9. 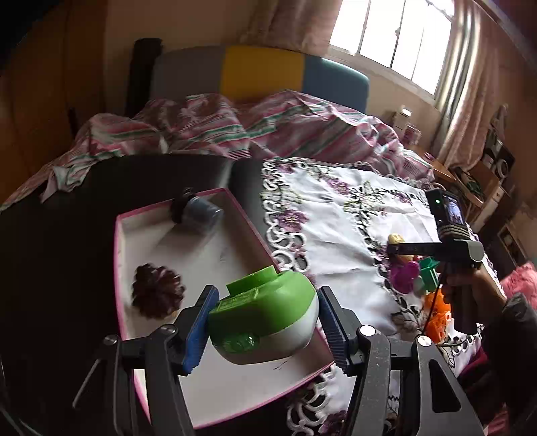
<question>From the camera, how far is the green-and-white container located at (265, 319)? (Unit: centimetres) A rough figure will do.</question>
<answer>The depth is 8 centimetres.</answer>
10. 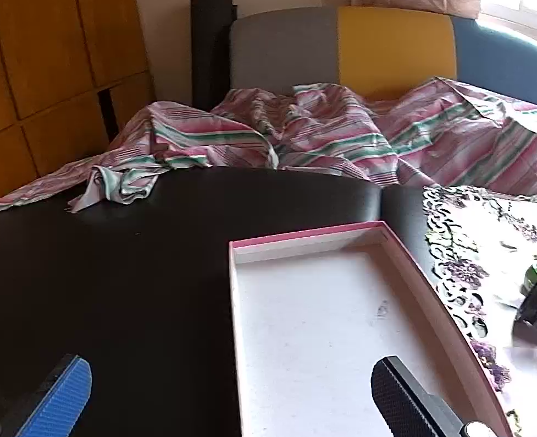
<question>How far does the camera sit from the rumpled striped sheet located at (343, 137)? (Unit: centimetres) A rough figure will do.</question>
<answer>Its depth is about 74 centimetres.</answer>
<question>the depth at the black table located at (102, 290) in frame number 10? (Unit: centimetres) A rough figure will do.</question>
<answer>I'd estimate 37 centimetres.</answer>
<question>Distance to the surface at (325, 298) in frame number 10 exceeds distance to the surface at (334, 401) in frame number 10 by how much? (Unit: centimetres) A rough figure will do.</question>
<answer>Roughly 10 centimetres.</answer>
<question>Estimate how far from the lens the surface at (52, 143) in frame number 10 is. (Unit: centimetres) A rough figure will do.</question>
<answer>Close to 93 centimetres.</answer>
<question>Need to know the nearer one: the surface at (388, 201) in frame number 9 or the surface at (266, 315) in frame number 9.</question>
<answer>The closer one is the surface at (266, 315) in frame number 9.</answer>
